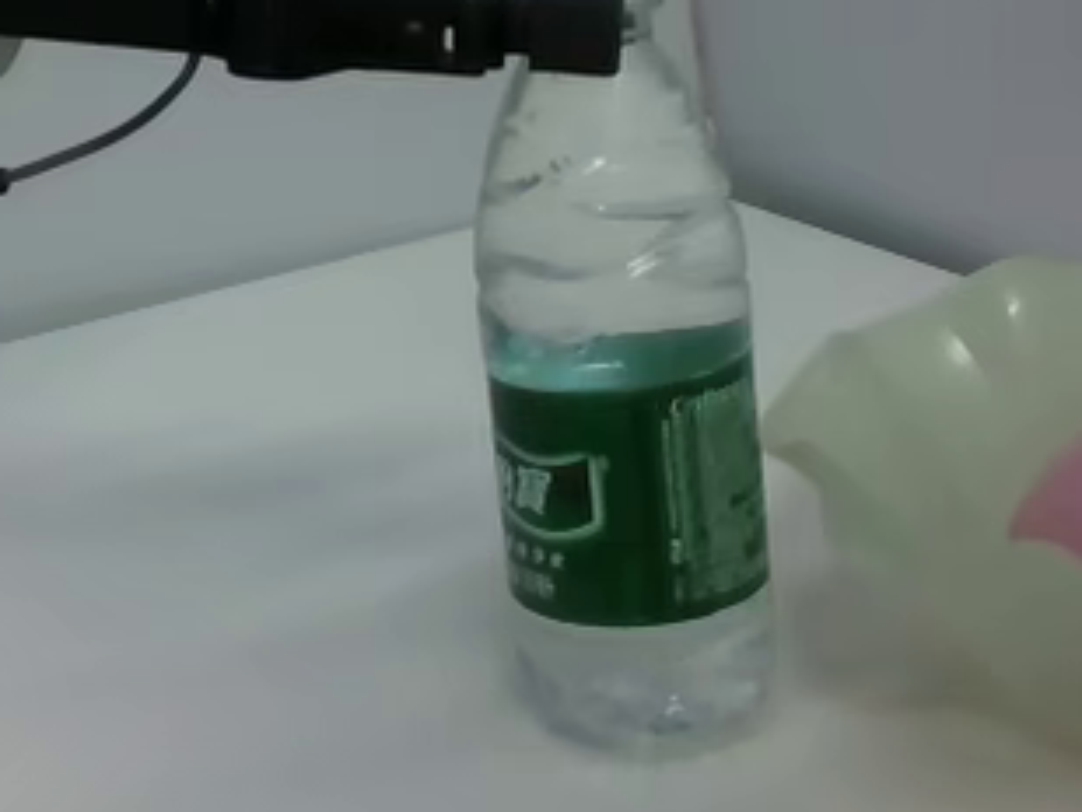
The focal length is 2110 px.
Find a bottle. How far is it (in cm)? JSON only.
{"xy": [611, 257], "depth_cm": 44.0}
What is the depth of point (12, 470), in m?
0.702
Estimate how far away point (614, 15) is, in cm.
43.1
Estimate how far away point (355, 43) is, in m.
0.436
